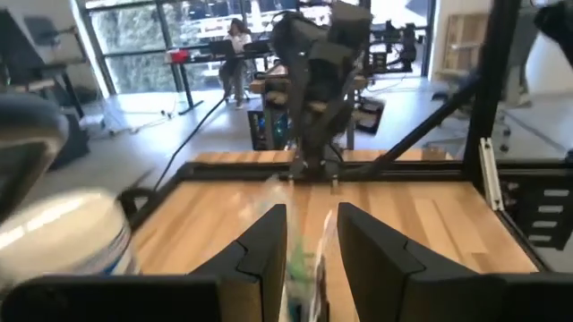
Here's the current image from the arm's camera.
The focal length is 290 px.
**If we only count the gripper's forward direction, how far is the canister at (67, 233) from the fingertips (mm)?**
129 mm

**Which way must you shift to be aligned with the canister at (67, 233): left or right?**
left

